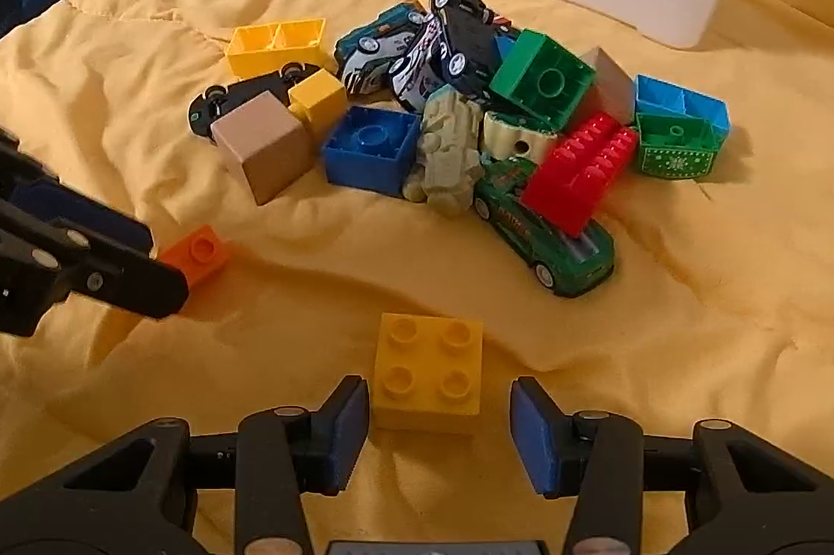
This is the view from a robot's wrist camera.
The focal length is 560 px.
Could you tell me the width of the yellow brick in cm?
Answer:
3.1
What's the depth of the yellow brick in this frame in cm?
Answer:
16.1
